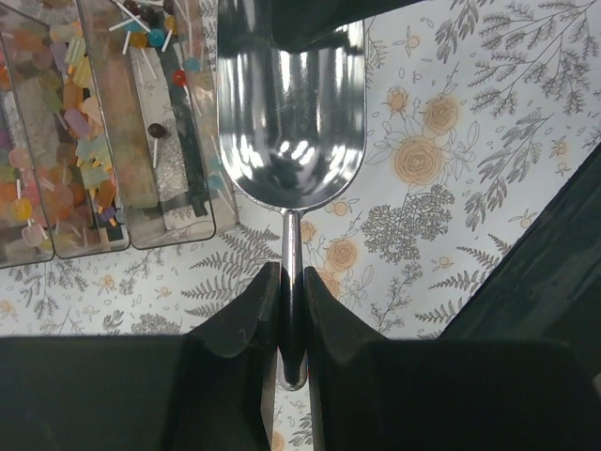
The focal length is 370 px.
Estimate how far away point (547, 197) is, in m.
0.30
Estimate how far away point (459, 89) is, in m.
0.30
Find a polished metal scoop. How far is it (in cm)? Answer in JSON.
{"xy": [291, 108], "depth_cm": 14.4}
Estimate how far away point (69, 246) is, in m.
0.35
